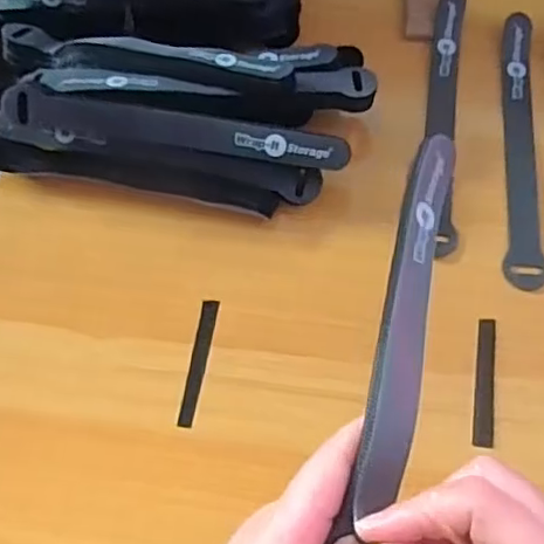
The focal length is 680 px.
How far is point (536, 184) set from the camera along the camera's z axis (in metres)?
0.42

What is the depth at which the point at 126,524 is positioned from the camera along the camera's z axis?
37.3 cm

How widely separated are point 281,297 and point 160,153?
116 mm

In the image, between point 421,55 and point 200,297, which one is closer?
point 200,297

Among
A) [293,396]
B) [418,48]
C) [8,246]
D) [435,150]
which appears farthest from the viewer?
[418,48]

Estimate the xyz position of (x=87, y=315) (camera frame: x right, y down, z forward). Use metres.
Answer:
(-0.108, 0.024, 0.414)

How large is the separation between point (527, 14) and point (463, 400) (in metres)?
0.28

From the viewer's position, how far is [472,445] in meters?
0.37

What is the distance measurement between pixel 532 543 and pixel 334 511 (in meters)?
0.07

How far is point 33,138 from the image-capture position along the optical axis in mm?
425

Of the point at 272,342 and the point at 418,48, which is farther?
the point at 418,48

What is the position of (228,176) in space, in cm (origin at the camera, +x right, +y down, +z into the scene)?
(-2.6, -6.0, 41.9)

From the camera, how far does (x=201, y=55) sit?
418 mm

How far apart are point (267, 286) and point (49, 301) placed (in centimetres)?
12.9

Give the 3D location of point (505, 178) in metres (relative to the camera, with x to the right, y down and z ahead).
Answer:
(0.151, -0.060, 0.428)

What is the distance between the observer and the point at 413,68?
0.47m

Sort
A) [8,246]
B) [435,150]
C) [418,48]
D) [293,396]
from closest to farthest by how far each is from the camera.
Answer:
[435,150] < [293,396] < [8,246] < [418,48]

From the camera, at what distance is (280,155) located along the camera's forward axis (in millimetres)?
404

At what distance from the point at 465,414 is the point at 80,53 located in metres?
0.33

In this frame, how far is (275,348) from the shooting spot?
401mm

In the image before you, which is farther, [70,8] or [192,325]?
[70,8]

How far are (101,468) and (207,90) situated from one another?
0.23 meters

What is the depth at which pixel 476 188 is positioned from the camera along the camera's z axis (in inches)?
16.86
